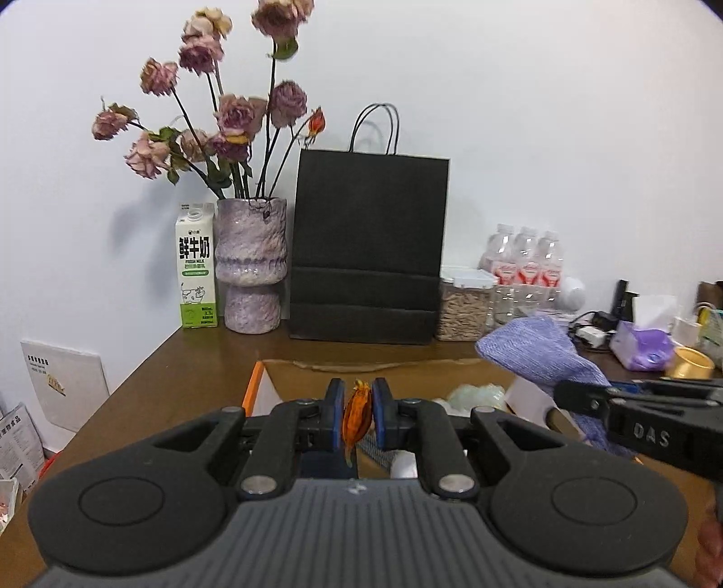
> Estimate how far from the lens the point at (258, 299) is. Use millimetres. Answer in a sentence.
Along the camera's viewing axis, the point at (258, 299) is 584 millimetres out.
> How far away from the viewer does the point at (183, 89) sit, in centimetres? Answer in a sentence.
The point at (183, 89) has a depth from the camera of 54.8 centimetres.
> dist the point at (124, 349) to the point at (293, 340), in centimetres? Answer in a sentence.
A string stretched from the point at (124, 349) to the point at (293, 340) would measure 51.7 centimetres.
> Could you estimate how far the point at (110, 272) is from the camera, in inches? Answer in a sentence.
The estimated depth of the point at (110, 272) from the camera is 26.1 inches.
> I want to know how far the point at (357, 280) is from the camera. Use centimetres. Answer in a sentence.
The depth of the point at (357, 280) is 57.6 centimetres.
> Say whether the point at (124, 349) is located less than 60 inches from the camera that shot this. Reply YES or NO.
YES
